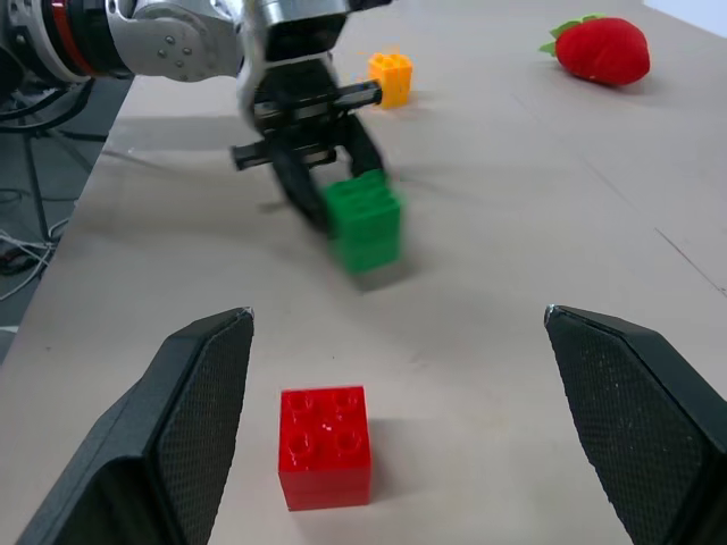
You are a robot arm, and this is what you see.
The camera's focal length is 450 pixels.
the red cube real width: 3cm
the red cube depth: 15cm
